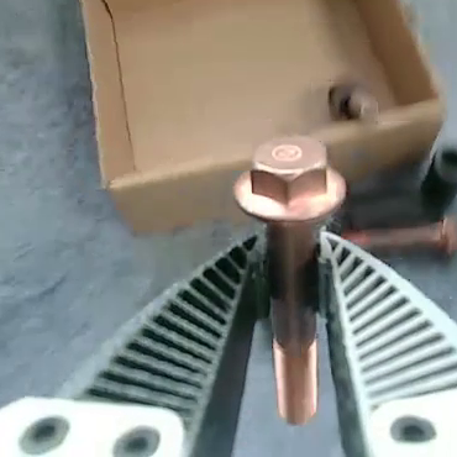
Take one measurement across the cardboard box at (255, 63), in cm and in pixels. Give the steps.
Actual span ≈ 15.5 cm
Endpoints: (93, 93), (414, 35)
Span in the image = √((414 - 93)² + (93 - 35)²) = 326 px
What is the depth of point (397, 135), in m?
0.25
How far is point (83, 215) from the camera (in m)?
0.28
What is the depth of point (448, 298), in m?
0.26
